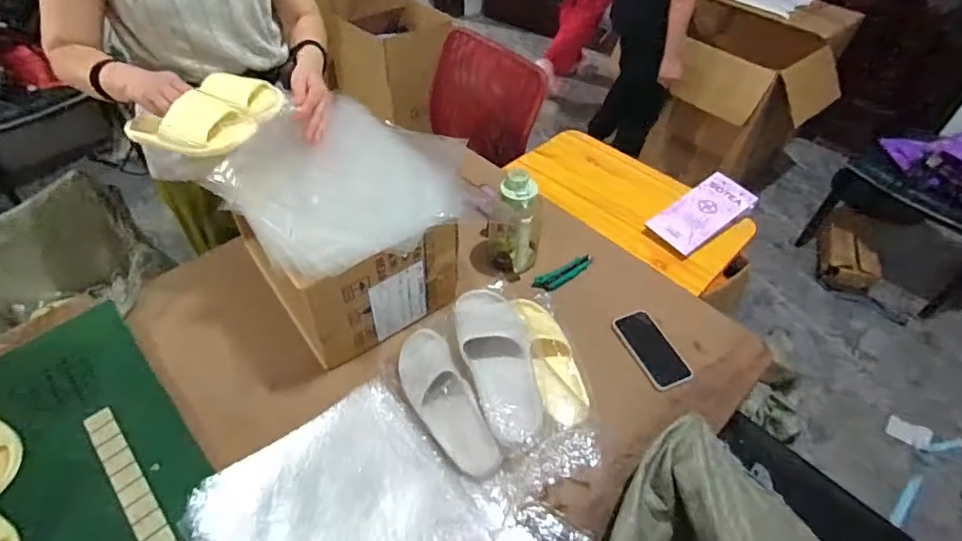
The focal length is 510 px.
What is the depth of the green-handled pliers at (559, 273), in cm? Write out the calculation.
Opposite edges: (532, 287), (592, 258)
Physical size across the line of sight ≈ 13.9 cm
Size in the image = sqrt((592 - 532)^2 + (287 - 258)^2) = 67 px
Distance from the camera = focal length * physical size / size in the image = 510 * 13.9 / 67 = 105.8 cm
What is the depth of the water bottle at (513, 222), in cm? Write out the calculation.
Opposite edges: (520, 168), (508, 273)
Physical size across the line of sight ≈ 21.3 cm
Size in the image = sqrt((520 - 508)^2 + (273 - 168)^2) = 106 px
Distance from the camera = focal length * physical size / size in the image = 510 * 21.3 / 106 = 102.5 cm
